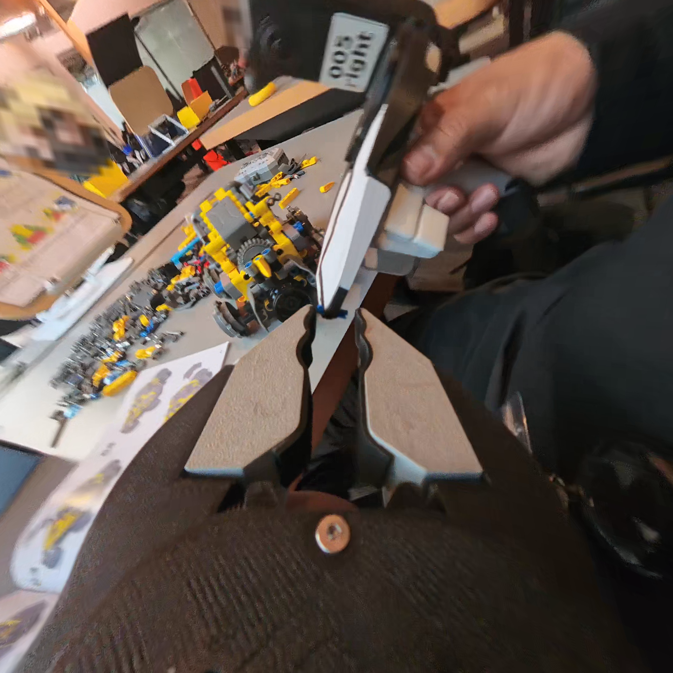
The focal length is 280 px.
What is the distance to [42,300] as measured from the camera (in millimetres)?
456

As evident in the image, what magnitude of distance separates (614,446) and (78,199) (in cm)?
85.9

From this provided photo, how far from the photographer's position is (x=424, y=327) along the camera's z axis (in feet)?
1.059

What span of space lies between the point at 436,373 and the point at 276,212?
1.341 ft

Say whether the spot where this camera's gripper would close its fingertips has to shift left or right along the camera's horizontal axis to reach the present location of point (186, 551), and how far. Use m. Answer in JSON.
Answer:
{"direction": "left", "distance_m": 0.025}

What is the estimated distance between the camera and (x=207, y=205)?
23.6cm

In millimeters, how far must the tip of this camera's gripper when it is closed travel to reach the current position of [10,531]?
348

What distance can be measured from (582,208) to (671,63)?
41.9cm

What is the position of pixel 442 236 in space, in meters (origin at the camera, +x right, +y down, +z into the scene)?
(0.056, -0.053, 0.149)

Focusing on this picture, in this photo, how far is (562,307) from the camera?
17.9cm

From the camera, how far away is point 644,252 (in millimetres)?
139

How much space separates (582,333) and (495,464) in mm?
135

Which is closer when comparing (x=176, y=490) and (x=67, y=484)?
(x=176, y=490)

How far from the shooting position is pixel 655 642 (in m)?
0.084

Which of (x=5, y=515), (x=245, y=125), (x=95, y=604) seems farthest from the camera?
(x=245, y=125)

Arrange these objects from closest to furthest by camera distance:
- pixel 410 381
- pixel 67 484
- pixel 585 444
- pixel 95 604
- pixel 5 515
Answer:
pixel 95 604
pixel 410 381
pixel 585 444
pixel 67 484
pixel 5 515

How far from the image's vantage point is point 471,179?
17.2 cm

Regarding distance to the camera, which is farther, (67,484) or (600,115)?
(67,484)

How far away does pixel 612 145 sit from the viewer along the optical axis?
159mm

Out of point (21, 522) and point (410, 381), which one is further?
point (21, 522)

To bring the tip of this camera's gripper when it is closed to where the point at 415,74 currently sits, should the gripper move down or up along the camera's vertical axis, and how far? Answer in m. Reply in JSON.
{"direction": "up", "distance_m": 0.097}

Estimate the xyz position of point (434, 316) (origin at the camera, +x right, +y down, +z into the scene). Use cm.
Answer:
(11.1, -2.2, 31.9)

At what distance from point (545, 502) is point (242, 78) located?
607.4 centimetres

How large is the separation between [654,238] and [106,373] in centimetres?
48.2

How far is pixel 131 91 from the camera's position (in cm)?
156.1

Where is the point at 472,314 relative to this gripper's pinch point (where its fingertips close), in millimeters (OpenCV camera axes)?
(138, -7, 132)

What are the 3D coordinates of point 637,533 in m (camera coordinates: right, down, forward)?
(0.102, 0.067, 0.096)
